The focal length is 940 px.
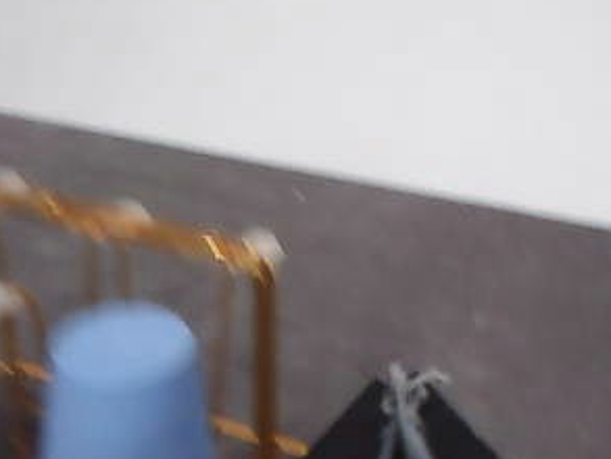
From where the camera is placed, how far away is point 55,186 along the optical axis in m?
0.849

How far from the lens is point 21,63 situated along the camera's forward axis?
972 millimetres

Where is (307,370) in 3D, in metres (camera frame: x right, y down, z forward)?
(0.002, 0.093, 0.624)

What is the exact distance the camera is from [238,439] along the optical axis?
1.858ft

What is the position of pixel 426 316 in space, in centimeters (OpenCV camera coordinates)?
(8.8, 6.3, 67.7)

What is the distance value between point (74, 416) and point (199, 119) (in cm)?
56.5

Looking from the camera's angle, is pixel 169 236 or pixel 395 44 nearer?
pixel 169 236

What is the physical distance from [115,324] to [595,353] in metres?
0.362

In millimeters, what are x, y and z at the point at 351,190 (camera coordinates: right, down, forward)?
(42, -35, 855)

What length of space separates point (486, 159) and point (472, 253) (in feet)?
0.370

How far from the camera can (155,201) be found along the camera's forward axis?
2.717 feet

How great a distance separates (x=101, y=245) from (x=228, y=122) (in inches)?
8.24

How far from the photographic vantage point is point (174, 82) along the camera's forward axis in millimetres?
917

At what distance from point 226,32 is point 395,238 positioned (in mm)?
257

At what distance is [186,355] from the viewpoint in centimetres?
40.0

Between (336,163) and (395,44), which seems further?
(336,163)

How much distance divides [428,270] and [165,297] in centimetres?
20.0

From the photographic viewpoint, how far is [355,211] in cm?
81.7

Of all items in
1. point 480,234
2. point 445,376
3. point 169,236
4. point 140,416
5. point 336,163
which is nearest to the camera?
point 140,416

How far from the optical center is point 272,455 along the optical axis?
481 mm

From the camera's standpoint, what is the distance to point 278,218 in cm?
80.8

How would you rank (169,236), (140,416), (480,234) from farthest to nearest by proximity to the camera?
(480,234), (169,236), (140,416)

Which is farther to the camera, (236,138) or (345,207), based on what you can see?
(236,138)
